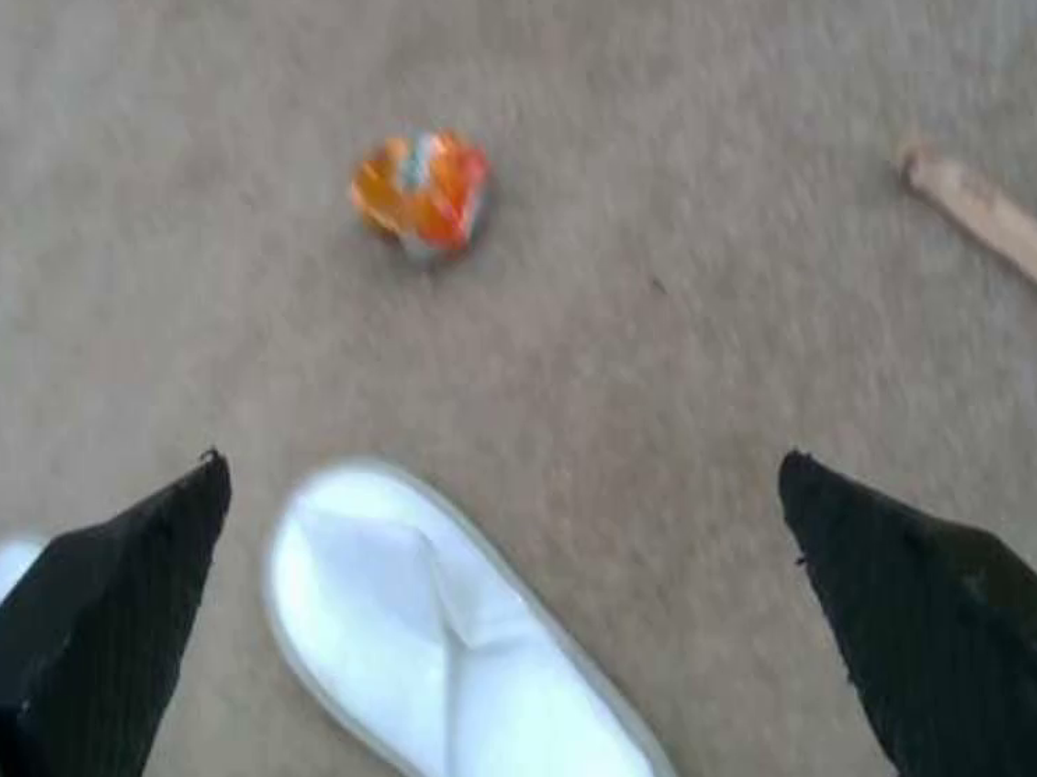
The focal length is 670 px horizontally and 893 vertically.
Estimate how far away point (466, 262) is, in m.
0.44
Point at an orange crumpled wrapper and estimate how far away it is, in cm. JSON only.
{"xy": [423, 193], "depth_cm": 44.3}
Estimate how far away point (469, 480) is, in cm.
38.5
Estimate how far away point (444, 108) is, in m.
0.50
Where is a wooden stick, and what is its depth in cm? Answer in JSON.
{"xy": [1012, 242], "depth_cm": 31.8}
